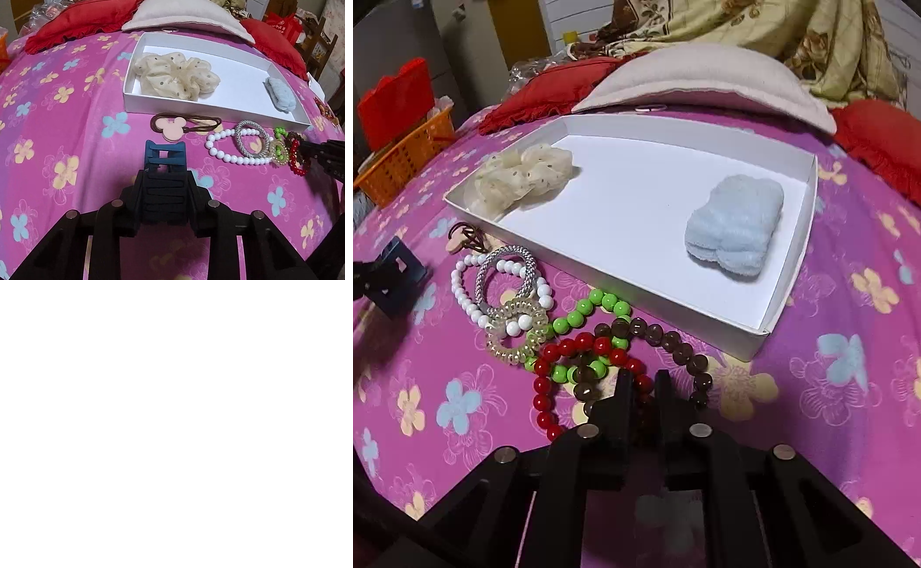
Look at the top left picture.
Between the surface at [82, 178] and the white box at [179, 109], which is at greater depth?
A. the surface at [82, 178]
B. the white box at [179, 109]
B. the white box at [179, 109]
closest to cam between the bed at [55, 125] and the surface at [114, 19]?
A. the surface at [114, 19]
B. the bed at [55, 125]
B. the bed at [55, 125]
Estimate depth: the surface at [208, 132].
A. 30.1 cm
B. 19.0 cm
B. 19.0 cm
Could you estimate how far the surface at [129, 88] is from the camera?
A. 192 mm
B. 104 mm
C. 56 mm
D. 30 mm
A. 192 mm
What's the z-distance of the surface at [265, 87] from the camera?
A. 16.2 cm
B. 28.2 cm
B. 28.2 cm
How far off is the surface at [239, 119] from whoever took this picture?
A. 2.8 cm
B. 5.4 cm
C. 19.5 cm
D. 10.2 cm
C. 19.5 cm
